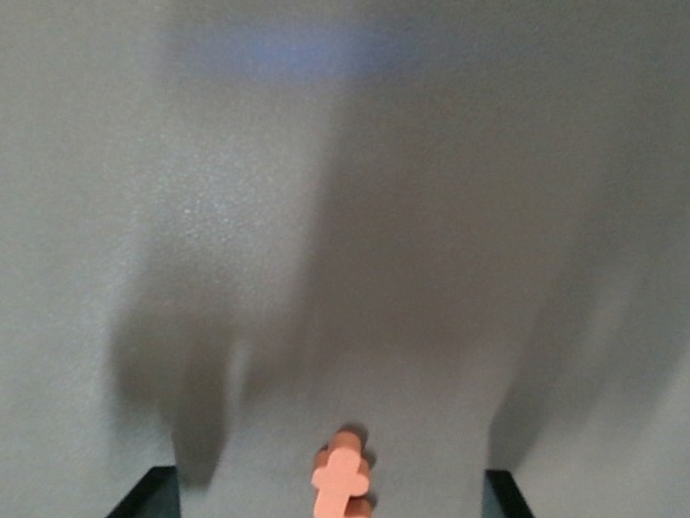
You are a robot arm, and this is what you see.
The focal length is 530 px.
[request] Relative to pixel (164, 3), how far back does pixel (533, 420) sit?
[reply] 2.5 cm
[request] Estimate the true distance between pixel (164, 3) and pixel (221, 345).
[reply] 8.4 cm
[request] More than 17 cm between the camera and pixel (277, 40)? Answer yes or no.
[reply] no
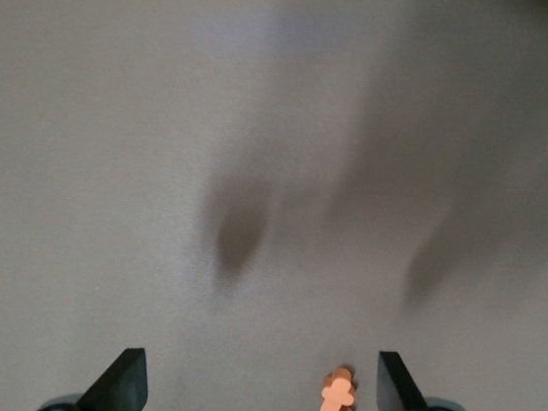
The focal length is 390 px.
[request] Relative to pixel (408, 182), how far back does pixel (218, 278) sit?
[reply] 2.7 cm
[request] Estimate the true distance between pixel (218, 278) and pixel (21, 109).
[reply] 12.2 cm
[request] More than 43 cm between the camera and pixel (138, 214)? Answer yes or no.
[reply] no
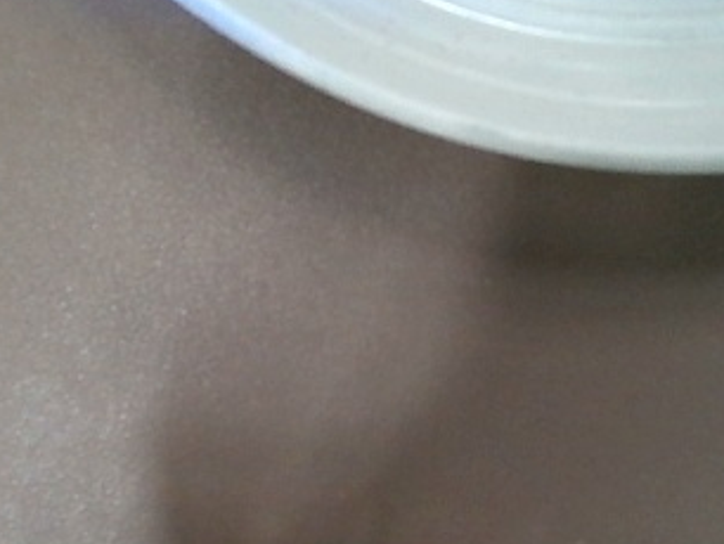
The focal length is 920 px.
[request] Relative to pixel (587, 5), how far back does pixel (22, 486) sit?
[reply] 2.3 cm
[request] Estimate the true distance between pixel (606, 306) and pixel (587, 5).
[reply] 4.2 cm
[request] More than 6 cm between the camera and pixel (341, 445)? Answer yes or no.
[reply] yes
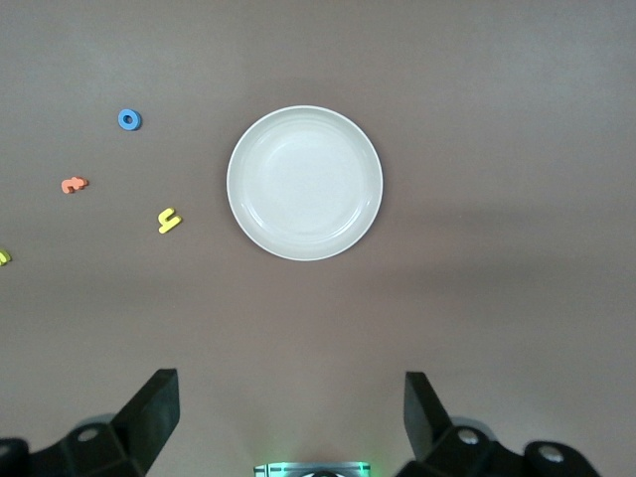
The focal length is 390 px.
[request] Relative to pixel (312, 53), how far back does pixel (6, 343) sit?
[reply] 11.0 cm
[request] Estimate the true distance between pixel (437, 445) and pixel (560, 418).
[reply] 67.4 cm
[request] More than 100 cm between the camera and pixel (560, 418)? Answer yes or no.
[reply] no
